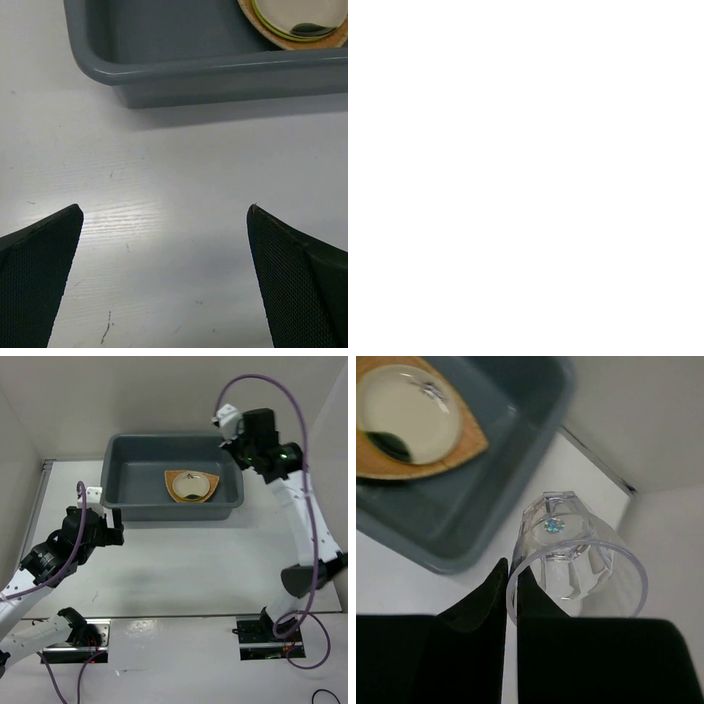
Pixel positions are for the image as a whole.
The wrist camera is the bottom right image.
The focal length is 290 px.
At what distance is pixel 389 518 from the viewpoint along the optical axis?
0.431m

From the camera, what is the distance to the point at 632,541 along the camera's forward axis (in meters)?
0.649

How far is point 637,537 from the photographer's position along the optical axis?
2.111ft

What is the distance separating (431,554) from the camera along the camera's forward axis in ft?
1.117

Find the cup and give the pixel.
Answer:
(578, 554)

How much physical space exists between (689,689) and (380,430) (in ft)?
1.580

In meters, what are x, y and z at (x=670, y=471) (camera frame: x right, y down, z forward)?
(0.288, -0.119, 0.581)

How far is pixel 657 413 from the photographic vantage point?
46.8 centimetres

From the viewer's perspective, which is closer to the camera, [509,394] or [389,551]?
[389,551]

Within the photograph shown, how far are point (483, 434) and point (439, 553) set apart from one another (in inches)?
8.66

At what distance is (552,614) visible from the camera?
0.081 metres

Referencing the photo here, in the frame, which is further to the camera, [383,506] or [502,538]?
[502,538]

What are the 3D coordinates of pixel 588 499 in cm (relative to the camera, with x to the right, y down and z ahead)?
(13.3, -6.8, 64.4)

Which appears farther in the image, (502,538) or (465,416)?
(502,538)

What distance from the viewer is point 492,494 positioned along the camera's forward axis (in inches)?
16.50

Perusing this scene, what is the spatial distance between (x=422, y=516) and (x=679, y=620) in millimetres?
456

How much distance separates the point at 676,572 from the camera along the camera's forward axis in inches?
20.55
